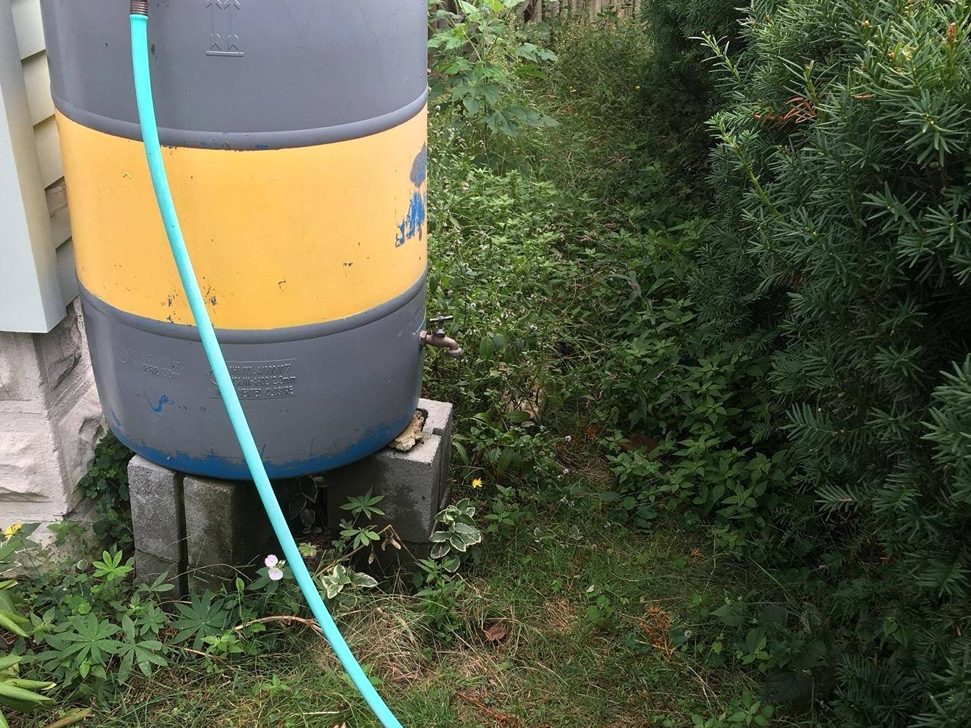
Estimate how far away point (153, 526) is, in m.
2.512
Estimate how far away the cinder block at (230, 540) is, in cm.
249.8
